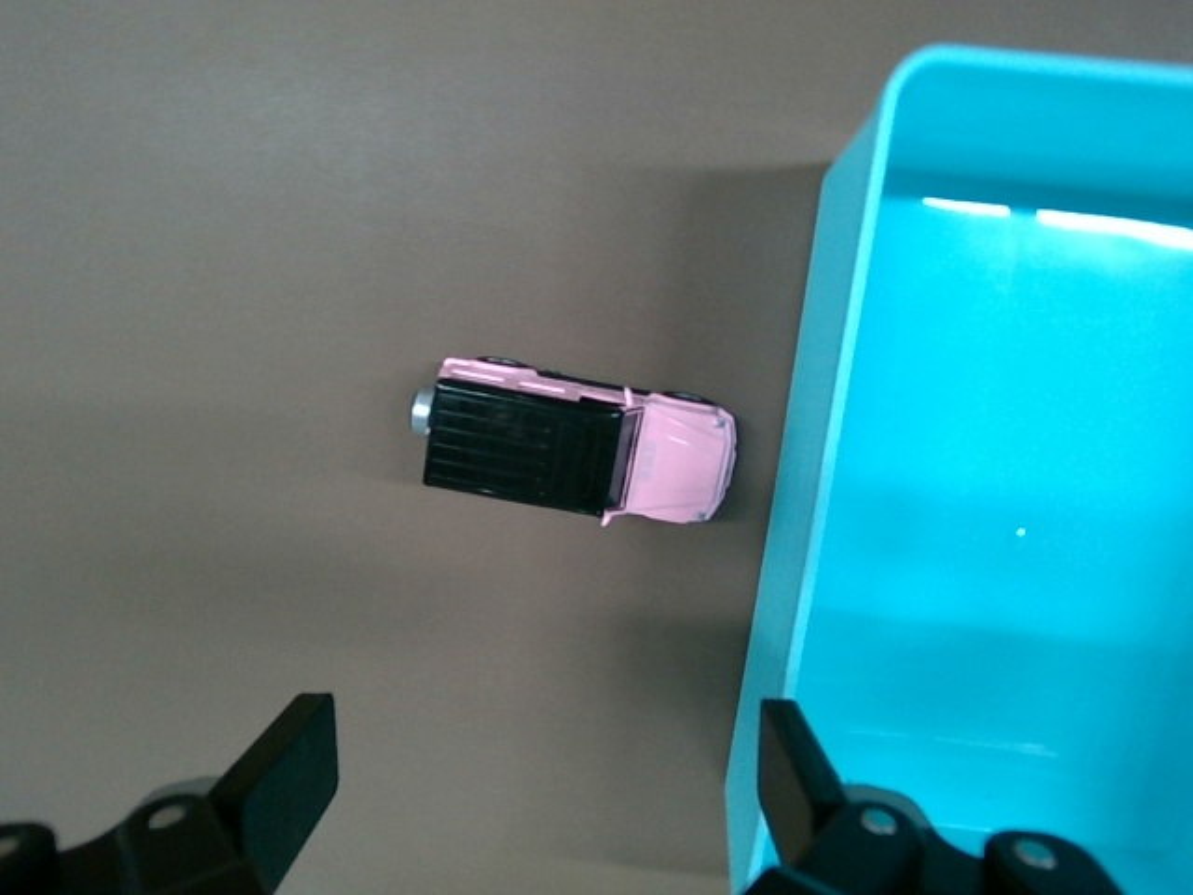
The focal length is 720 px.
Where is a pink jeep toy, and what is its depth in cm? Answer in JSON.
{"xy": [519, 433], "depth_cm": 27.4}
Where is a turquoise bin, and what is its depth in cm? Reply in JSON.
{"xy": [975, 610], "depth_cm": 32.4}
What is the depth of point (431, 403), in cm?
28.3
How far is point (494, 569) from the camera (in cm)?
32.8
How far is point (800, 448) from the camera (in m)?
0.255
